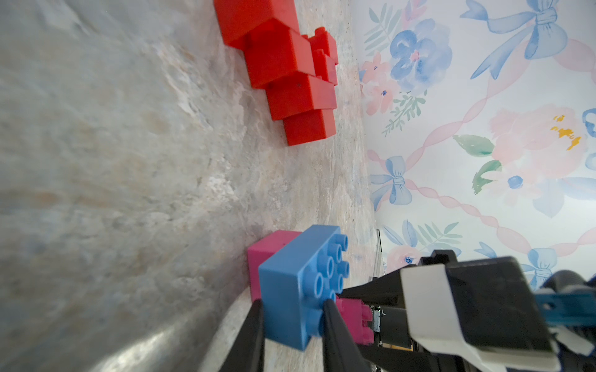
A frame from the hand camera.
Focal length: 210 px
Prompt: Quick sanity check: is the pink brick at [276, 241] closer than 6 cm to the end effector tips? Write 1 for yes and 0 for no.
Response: 1

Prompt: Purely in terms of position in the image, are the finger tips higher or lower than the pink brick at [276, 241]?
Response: lower

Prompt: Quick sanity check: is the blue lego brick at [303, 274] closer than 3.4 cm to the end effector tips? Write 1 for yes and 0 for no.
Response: 1

